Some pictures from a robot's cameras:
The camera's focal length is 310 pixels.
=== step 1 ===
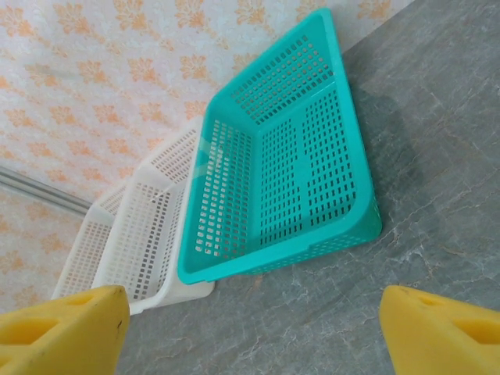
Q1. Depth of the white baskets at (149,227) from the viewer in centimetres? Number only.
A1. 65.8

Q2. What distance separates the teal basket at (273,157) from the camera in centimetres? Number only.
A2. 51.9

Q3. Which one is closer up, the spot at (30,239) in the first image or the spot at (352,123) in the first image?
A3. spot at (352,123) in the first image

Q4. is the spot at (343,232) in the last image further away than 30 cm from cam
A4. No

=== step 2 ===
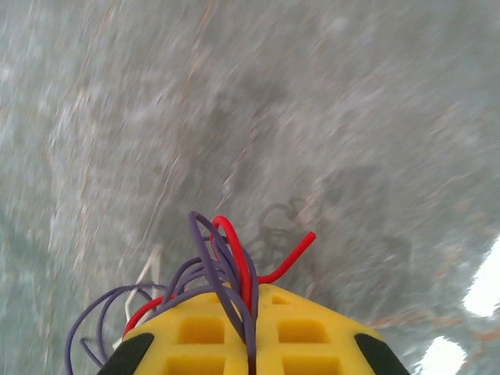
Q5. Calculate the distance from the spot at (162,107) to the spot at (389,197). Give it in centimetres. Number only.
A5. 11.7

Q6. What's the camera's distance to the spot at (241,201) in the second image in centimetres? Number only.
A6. 14.4

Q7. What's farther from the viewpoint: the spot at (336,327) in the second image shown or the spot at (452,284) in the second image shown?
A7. spot at (452,284) in the second image shown

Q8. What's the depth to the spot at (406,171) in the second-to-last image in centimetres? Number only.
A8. 33.6

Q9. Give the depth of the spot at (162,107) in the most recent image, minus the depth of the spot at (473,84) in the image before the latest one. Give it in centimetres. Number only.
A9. -16.9

